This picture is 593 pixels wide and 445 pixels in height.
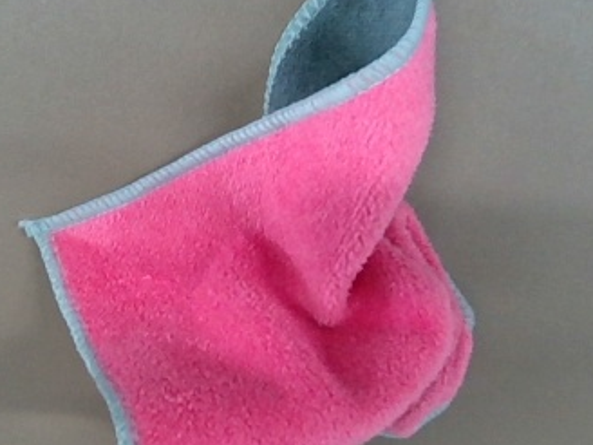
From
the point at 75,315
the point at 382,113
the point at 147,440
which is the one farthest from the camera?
the point at 75,315

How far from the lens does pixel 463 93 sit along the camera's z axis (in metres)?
0.266

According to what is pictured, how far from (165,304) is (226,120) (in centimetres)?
6.9

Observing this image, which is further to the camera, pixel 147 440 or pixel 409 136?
pixel 409 136

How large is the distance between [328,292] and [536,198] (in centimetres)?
10.0

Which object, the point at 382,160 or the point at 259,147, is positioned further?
the point at 259,147

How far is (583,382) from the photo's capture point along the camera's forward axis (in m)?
0.303

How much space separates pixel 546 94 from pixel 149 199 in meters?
0.152

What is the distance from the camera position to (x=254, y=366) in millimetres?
213

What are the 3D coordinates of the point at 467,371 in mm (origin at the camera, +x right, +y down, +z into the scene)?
(71, 62, 292)

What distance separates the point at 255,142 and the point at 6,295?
0.109 metres

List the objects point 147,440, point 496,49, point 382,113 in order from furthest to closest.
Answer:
point 496,49 > point 382,113 > point 147,440

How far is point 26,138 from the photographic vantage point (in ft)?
0.794

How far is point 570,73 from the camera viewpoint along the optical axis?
0.271 m

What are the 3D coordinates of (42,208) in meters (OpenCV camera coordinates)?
(-0.092, -0.005, 0.248)

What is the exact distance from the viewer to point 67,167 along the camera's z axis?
0.247 metres

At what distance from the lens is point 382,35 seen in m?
0.247

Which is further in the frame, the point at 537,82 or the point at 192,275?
the point at 537,82

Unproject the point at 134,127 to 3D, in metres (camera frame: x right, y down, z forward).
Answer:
(-0.058, -0.033, 0.248)

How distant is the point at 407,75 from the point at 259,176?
0.066m

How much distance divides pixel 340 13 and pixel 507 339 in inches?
5.75

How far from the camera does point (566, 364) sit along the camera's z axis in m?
0.299

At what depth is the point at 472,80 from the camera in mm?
266
